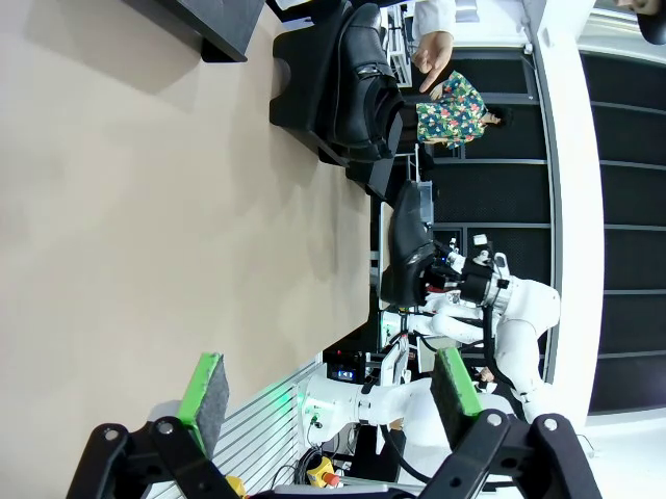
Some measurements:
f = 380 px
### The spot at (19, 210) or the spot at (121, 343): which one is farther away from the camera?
the spot at (121, 343)

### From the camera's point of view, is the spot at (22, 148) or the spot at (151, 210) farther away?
the spot at (151, 210)

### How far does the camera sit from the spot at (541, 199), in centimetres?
431.9 cm

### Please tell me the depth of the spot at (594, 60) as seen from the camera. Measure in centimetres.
357.5 cm

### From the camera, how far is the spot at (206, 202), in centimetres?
39.9 cm

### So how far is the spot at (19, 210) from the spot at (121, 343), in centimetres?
14.1 cm

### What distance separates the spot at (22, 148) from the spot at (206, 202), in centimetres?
22.7 cm

